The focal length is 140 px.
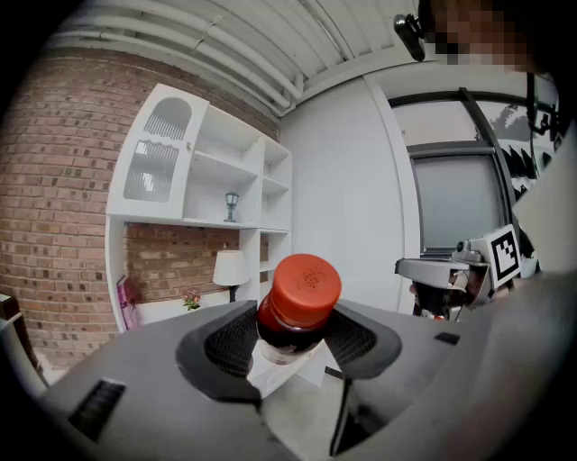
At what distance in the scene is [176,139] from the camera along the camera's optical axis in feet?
1.370

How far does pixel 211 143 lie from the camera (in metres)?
0.763

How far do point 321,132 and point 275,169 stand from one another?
0.563m

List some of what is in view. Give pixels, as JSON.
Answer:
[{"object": "small bottle", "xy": [293, 310]}]

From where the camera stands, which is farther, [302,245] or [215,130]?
[302,245]

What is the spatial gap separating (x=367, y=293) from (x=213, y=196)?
3.923ft

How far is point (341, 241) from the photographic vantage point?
0.933m

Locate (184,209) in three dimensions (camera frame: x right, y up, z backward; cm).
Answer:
(-61.1, 11.9, -66.4)

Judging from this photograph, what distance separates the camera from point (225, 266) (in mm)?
670

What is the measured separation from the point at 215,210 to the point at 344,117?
1308 mm

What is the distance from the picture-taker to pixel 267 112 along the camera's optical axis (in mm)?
1266

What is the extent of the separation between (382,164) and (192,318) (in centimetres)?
112.6

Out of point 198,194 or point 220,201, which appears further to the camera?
point 220,201

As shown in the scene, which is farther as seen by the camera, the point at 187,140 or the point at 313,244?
the point at 313,244

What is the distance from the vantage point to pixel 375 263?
2.563 feet

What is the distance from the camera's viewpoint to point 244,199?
86.4 cm

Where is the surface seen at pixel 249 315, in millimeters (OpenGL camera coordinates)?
(-32, -68, -95)

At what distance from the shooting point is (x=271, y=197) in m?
1.123
